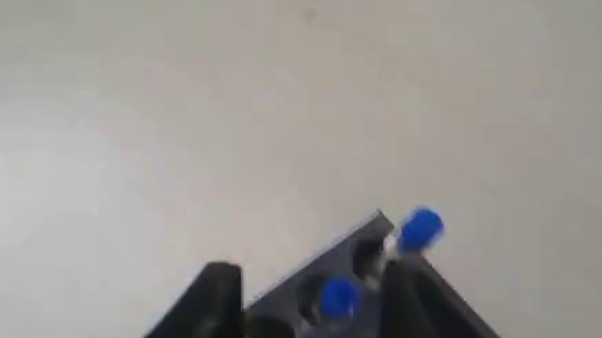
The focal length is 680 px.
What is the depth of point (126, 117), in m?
0.405
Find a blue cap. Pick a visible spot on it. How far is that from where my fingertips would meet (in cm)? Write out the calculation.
Where the fingertips would meet: pixel (314, 308), depth ≈ 12.0 cm
Blue cap: pixel (420, 232), depth ≈ 23.4 cm
Ahead = object depth − fingertip depth = 23.4 − 12.0 = 11.4 cm
Right of the fingertips ≈ 3.6 cm
Down from the fingertips ≈ 0.4 cm
Distance = √(ahead² + right² + down²) = √(11.4² + 3.6² + 0.4²) = 12.0 cm
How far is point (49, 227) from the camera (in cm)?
35.9
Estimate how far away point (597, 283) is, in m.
0.355
